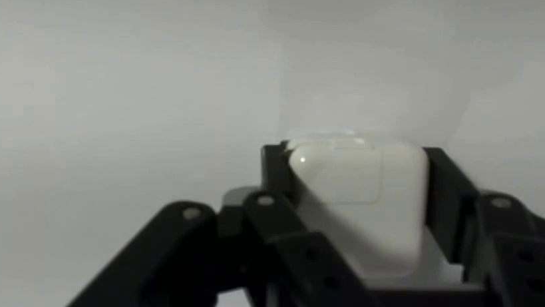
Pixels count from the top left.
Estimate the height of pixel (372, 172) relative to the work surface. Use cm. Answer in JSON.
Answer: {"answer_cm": 3.6}
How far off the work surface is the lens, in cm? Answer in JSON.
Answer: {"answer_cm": 18.9}
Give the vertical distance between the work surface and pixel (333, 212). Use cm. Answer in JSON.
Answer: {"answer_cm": 3.6}
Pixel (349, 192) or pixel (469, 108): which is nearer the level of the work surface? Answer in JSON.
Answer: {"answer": "pixel (469, 108)"}
